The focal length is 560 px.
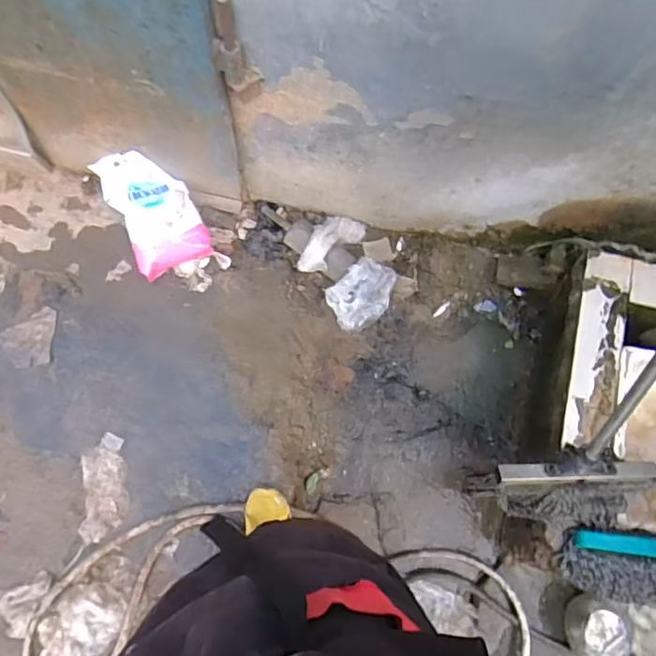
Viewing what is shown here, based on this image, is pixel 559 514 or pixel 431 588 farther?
pixel 431 588

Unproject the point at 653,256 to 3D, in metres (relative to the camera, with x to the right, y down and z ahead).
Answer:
(0.685, -0.151, 1.188)

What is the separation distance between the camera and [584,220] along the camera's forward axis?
46.77 inches

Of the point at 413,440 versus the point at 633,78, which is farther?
the point at 413,440

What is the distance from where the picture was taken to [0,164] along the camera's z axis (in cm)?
137.0

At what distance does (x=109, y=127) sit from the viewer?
118.8 centimetres

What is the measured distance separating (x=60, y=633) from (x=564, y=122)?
1.357 meters

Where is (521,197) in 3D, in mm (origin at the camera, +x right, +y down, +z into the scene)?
(403, -272, 1176)

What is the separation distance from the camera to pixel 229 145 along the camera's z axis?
1.177 metres

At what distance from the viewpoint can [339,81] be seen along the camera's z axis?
98.5 centimetres

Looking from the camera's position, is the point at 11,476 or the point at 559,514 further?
the point at 11,476

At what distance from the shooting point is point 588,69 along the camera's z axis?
829 millimetres

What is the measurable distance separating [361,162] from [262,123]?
0.720 feet

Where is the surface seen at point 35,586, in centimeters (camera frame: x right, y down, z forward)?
(-60.9, 53.7, 117.3)

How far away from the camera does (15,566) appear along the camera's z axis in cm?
118.7

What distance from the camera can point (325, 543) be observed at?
0.585 meters

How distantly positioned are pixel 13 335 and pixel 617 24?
129.1 centimetres

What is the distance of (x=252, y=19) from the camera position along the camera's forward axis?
88.8 centimetres

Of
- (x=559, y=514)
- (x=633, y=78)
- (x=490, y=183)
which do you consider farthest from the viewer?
(x=490, y=183)

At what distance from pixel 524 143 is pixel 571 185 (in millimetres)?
153

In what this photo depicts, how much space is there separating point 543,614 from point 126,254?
4.227 ft

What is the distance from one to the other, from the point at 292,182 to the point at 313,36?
0.426 meters

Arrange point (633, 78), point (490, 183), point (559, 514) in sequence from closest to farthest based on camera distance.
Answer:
point (633, 78) → point (559, 514) → point (490, 183)
